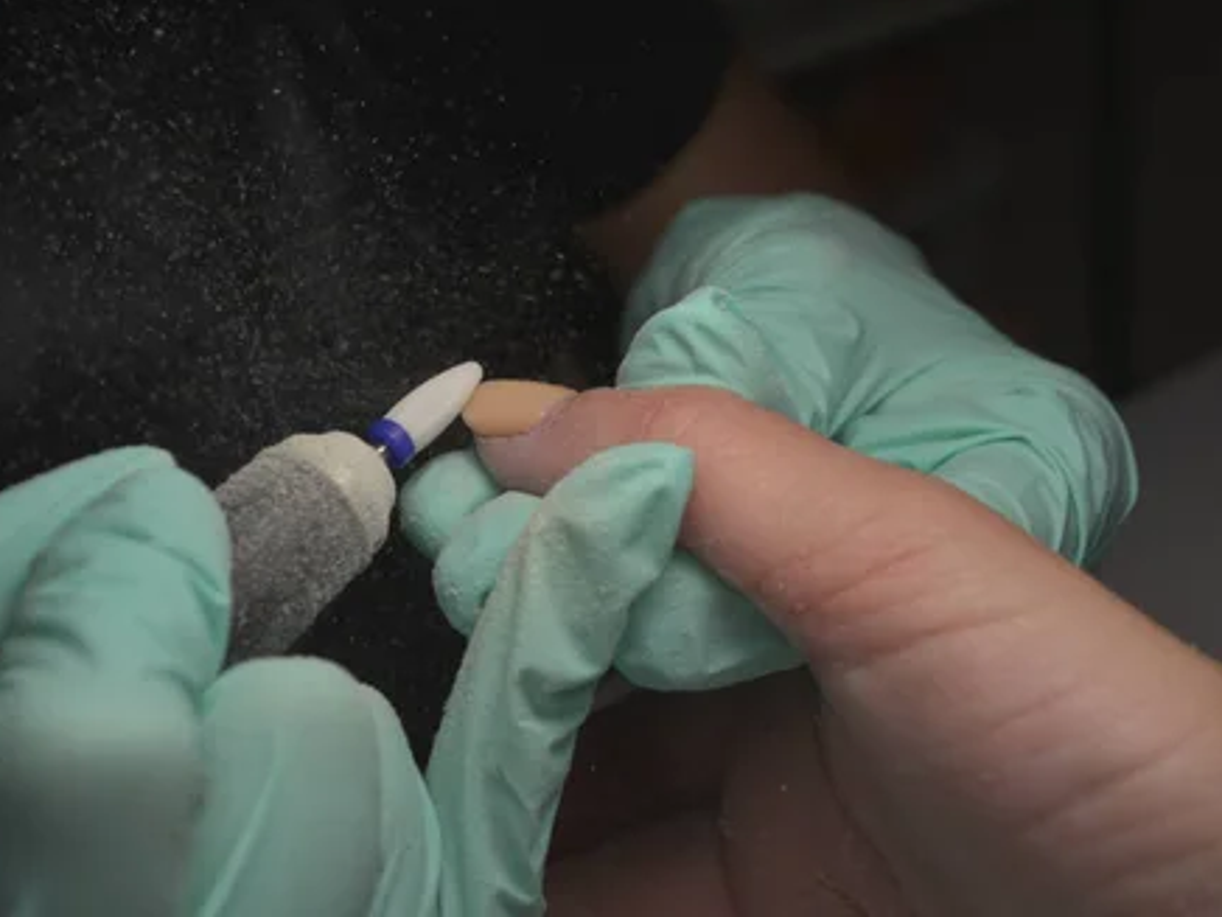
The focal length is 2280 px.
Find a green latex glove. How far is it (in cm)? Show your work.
Location: (828, 377)
Edge pixels: (402, 506), (1080, 377)
Span in the image = √((1080 - 402)² + (506 - 377)²) = 690 px
Physical span ≈ 10.4 cm
Depth = focal length × physical span / span in the image = 2280 × 10.4 / 690 = 34.4 cm
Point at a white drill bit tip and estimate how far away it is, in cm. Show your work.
Location: (424, 413)
Edge pixels: (382, 450), (480, 365)
Span in the image = √((480 - 382)² + (450 - 365)²) = 130 px
Physical span ≈ 1.7 cm
Depth = focal length × physical span / span in the image = 2280 × 1.7 / 130 = 29.8 cm
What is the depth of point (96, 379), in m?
0.28
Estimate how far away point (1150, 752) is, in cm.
26.6
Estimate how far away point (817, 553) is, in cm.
27.9
